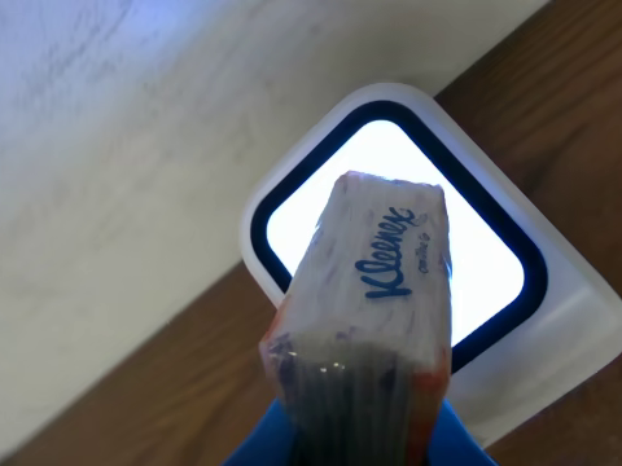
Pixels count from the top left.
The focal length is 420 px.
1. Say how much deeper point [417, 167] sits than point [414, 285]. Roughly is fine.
The gap is 7 cm.
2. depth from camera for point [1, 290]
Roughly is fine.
22 cm.
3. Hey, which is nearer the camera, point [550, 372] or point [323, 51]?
That's point [550, 372].
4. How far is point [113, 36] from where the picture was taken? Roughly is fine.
Point [113, 36] sits about 15 cm away.
